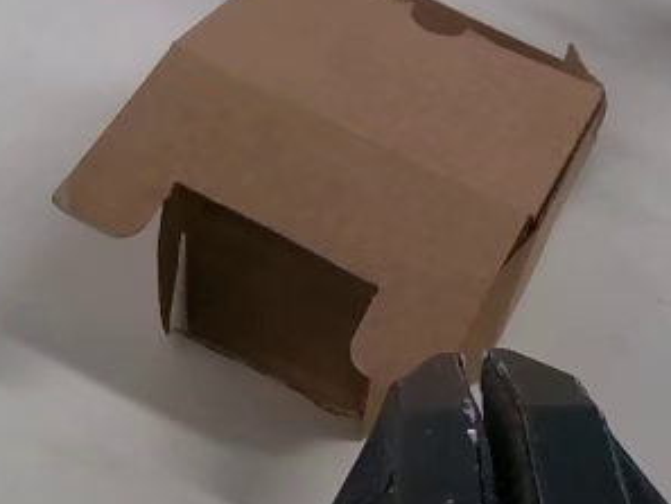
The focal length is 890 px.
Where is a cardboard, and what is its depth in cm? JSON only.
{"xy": [353, 154], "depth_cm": 21.6}
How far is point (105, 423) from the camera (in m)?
0.231
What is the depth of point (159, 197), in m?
0.205
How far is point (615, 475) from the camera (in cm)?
6.9
